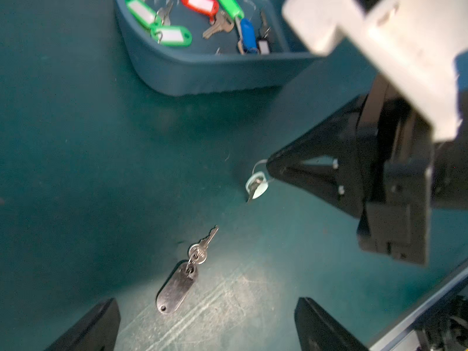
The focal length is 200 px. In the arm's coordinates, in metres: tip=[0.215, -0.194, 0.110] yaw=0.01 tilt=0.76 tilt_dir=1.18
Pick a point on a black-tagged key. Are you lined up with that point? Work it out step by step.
Black-tagged key: pixel (177, 287)
Where the gripper would land if lowered vertically: (171, 267)
Gap right in the image ≈ 0.006 m
Gap up in the image ≈ -0.017 m
Image right, in the arm's axes = (cos(yaw), sin(yaw)) = (cos(0.01), sin(0.01)) = (1.000, 0.010)
Image up, in the arm's axes = (-sin(yaw), cos(yaw)) = (-0.010, 1.000)
Move = gap right * image right + gap up * image up = 0.006 * (1.000, 0.010) + (-0.017) * (-0.010, 1.000) = (0.006, -0.017) m
Target = tip + move = (0.215, -0.194) + (0.006, -0.017) = (0.221, -0.211) m
Distance to move = sqrt(0.006^2 + (-0.017)^2) = 0.018 m
Lined up (within 0.02 m)? 0.018 < 0.02, so yes
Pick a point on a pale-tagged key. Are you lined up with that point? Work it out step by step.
Pale-tagged key: pixel (256, 185)
Where the gripper would land if lowered vertically: (171, 267)
Gap right in the image ≈ 0.086 m
Gap up in the image ≈ 0.074 m
Image right, in the arm's axes = (cos(yaw), sin(yaw)) = (cos(0.01), sin(0.01)) = (1.000, 0.010)
Image up, in the arm's axes = (-sin(yaw), cos(yaw)) = (-0.010, 1.000)
Move = gap right * image right + gap up * image up = 0.086 * (1.000, 0.010) + 0.074 * (-0.010, 1.000) = (0.085, 0.075) m
Target = tip + move = (0.215, -0.194) + (0.085, 0.075) = (0.300, -0.119) m
Distance to move = sqrt(0.085^2 + 0.075^2) = 0.113 m
Lined up (within 0.02 m)? 0.113 >= 0.02, so no
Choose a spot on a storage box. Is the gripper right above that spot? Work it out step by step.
Storage box: pixel (202, 72)
Where the gripper would land if lowered vertically: (171, 267)
Gap right in the image ≈ 0.013 m
Gap up in the image ≈ 0.156 m
Image right, in the arm's axes = (cos(yaw), sin(yaw)) = (cos(0.01), sin(0.01)) = (1.000, 0.010)
Image up, in the arm's axes = (-sin(yaw), cos(yaw)) = (-0.010, 1.000)
Move = gap right * image right + gap up * image up = 0.013 * (1.000, 0.010) + 0.156 * (-0.010, 1.000) = (0.011, 0.156) m
Target = tip + move = (0.215, -0.194) + (0.011, 0.156) = (0.226, -0.038) m
Distance to move = sqrt(0.011^2 + 0.156^2) = 0.156 m
Lined up (within 0.02 m)? 0.156 >= 0.02, so no
